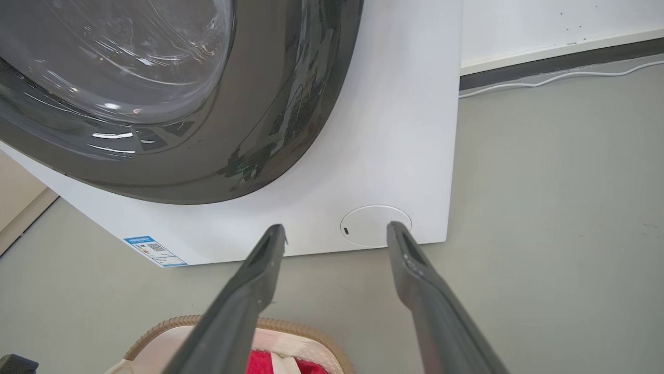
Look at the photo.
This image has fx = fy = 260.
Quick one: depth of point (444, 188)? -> 27.0 centimetres.
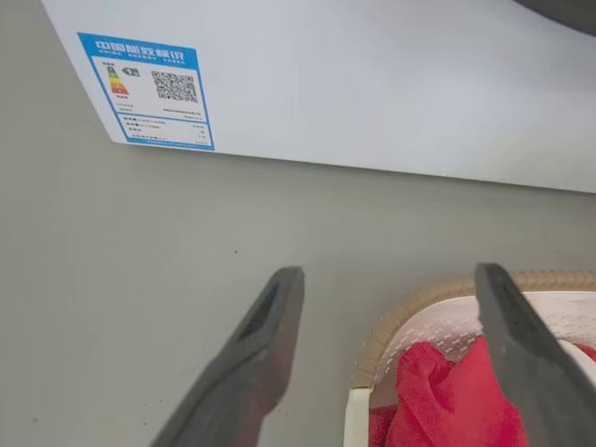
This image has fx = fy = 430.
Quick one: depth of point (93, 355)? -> 33.8 centimetres.
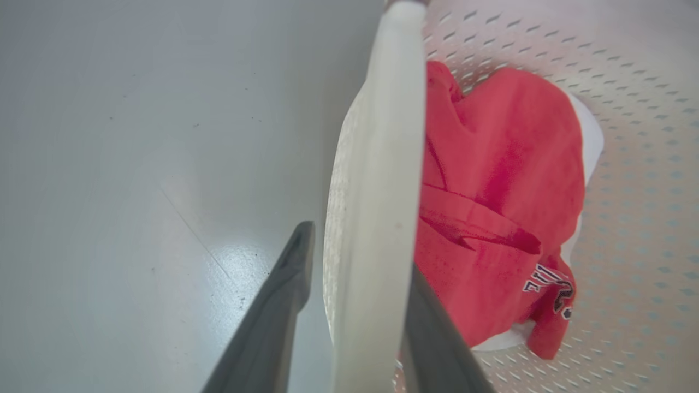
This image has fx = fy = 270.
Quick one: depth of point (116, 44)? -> 17.6 centimetres.
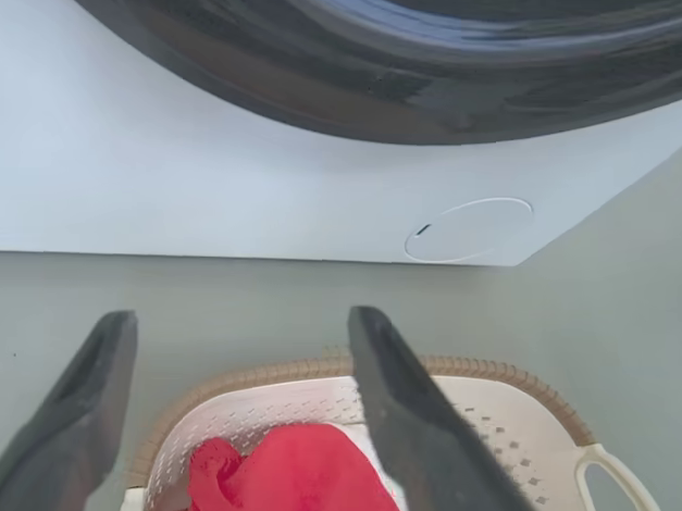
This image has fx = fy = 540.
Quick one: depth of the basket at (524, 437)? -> 36.9 centimetres.
